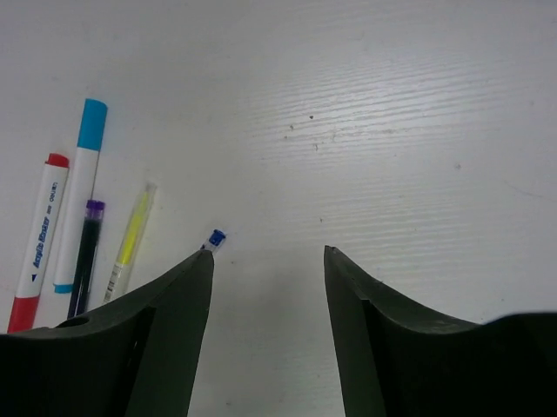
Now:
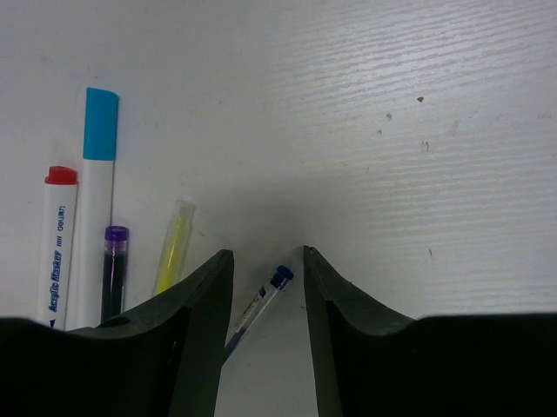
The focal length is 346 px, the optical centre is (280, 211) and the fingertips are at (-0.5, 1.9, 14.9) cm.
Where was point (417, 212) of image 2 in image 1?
[311, 192]
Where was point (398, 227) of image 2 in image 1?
[299, 202]
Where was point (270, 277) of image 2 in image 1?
[208, 237]
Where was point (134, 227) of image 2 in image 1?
[109, 201]
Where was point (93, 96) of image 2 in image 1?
[89, 104]
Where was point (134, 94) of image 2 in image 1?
[120, 105]
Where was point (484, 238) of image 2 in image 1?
[355, 210]
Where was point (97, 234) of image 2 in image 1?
[80, 205]
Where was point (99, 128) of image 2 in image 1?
[91, 126]
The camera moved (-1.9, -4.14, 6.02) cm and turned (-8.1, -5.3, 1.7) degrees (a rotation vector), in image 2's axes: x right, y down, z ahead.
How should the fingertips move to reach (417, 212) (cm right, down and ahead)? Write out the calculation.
In image 1: (311, 192)
Lens distortion: small
Corrected for the turn = (311, 192) rotated by (8.1, 5.3, -1.7) degrees = (343, 140)
Parallax in x = 343 - 417 = -74 px
Pixels from centre = 343 - 280 = 63 px
Depth = (focal length * move right - pixels from centre * move ahead) / parallax = (346 * (-1.9) - 63 * 6.02) / (-74) = (-657.4 - 379.26) / (-74) = -1036.66 / (-74) = 14.0 cm
Right of the camera = (x - centre x) * depth / focal length = (417 - 280) * 14.0 / 346 = 5.5 cm
Down from the camera = (y - centre y) * depth / focal length = (212 - 211) * 14.0 / 346 = 0.0 cm
Offset = (right, down, depth) - fingertips = (5.5, 0.0, 14.0) - (-0.5, 1.9, 14.9) = (6.0, -1.9, -0.9) cm
Between the fingers? no
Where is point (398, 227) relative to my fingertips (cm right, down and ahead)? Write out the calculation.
In image 1: (299, 202)
Lens distortion: small
Corrected for the turn = (299, 202) rotated by (8.1, 5.3, -1.7) degrees = (331, 151)
Parallax in y = 151 - 227 = -76 px
Pixels from centre = 151 - 211 = -60 px
Depth = (focal length * move down - pixels from centre * move ahead) / parallax = (346 * (-4.14) - (-60) * 6.02) / (-76) = (-1432.44 - (-361.2)) / (-76) = -1071.24 / (-76) = 14.1 cm
Right of the camera = (x - centre x) * depth / focal length = (398 - 280) * 14.1 / 346 = 4.8 cm
Down from the camera = (y - centre y) * depth / focal length = (227 - 211) * 14.1 / 346 = 0.7 cm
Offset = (right, down, depth) - fingertips = (4.8, 0.7, 14.1) - (-0.5, 1.9, 14.9) = (5.3, -1.2, -0.8) cm
Between the fingers? no
